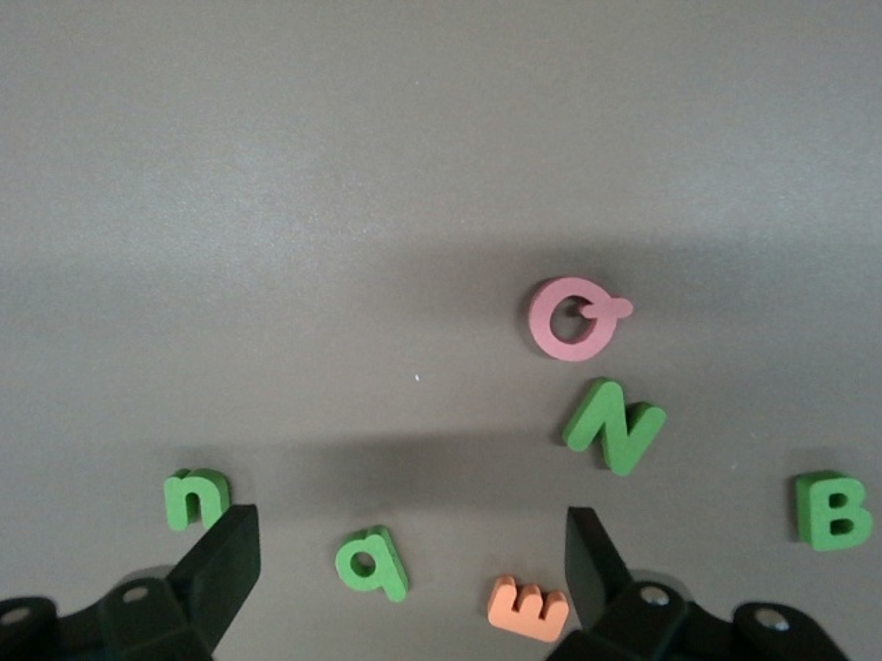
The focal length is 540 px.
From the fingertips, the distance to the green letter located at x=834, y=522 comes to 7.3 in.
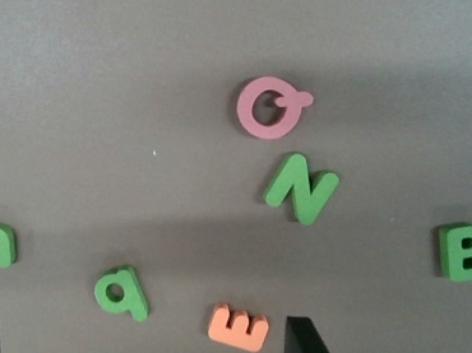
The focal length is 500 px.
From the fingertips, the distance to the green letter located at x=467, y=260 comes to 8.2 in.
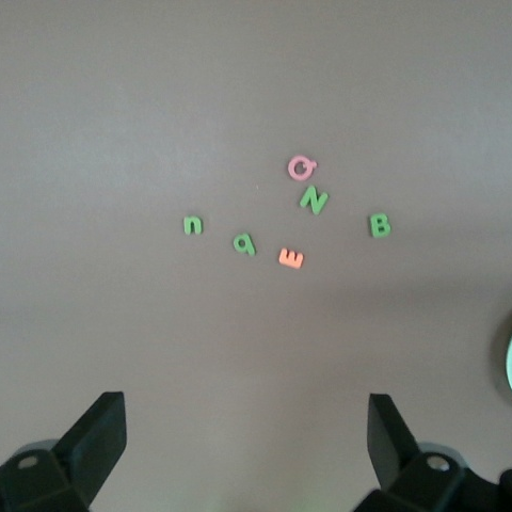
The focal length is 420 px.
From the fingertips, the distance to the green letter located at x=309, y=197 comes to 17.5 in.
